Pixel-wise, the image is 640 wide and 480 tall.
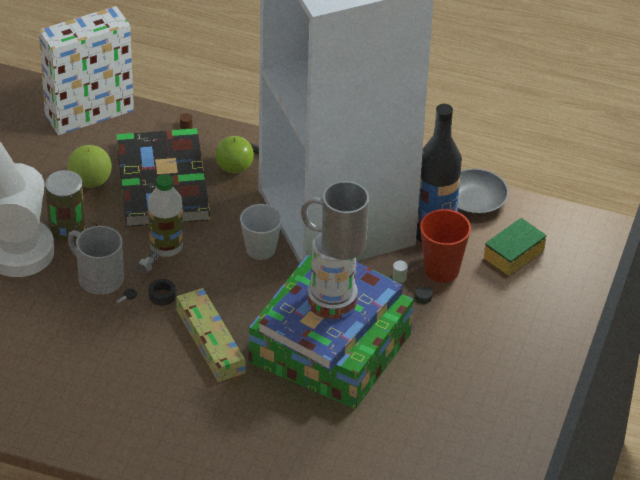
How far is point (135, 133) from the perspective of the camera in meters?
4.524

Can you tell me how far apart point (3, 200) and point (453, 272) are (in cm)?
80.9

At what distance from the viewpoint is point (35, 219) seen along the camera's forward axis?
4192mm

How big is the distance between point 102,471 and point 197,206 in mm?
625

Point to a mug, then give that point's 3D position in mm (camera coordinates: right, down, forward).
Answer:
(341,219), at (35, -33, 3905)

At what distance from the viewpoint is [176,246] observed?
4.322 meters

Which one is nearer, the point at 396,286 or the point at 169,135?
the point at 396,286

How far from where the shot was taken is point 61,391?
161.15 inches

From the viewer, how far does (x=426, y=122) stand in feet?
18.228

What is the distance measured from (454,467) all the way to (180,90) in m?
1.861

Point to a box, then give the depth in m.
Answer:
(210, 335), 4.143 m

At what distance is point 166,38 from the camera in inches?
226.29

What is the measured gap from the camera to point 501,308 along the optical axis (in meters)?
4.258

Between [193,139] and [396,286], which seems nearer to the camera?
[396,286]

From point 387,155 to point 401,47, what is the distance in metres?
0.242

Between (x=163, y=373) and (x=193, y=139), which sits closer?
(x=163, y=373)

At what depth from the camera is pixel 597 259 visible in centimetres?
435.2

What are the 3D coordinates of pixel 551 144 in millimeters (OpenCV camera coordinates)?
(533, -220, 5513)

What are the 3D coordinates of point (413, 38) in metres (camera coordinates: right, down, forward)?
(0.156, -0.337, 4.007)
